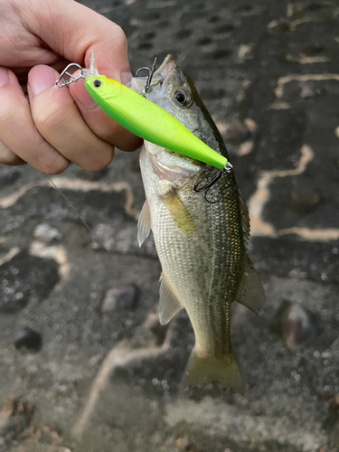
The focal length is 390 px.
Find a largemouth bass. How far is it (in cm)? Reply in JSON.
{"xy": [197, 234], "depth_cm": 24.0}
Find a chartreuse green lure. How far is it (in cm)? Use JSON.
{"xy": [148, 120], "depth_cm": 18.9}
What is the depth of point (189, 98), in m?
0.232
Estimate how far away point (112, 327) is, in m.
0.335
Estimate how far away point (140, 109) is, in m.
0.187
